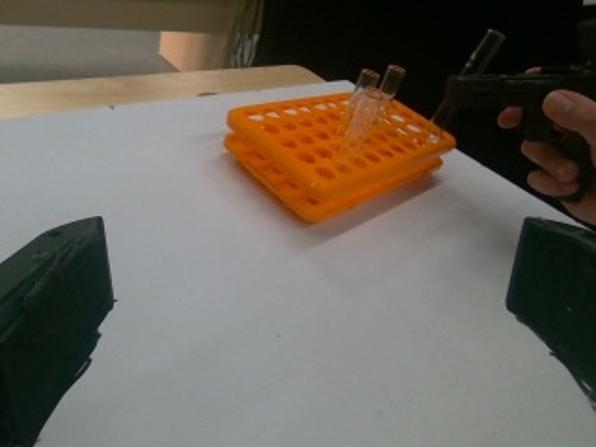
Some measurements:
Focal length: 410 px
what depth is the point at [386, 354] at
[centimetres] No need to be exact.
27 centimetres
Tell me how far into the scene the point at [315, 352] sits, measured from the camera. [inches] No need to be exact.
10 inches
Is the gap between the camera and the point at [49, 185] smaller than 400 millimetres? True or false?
true
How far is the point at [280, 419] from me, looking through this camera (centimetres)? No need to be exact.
21 centimetres
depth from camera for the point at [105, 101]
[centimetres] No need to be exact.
43 centimetres
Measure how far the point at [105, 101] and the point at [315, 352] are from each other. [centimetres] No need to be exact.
36 centimetres
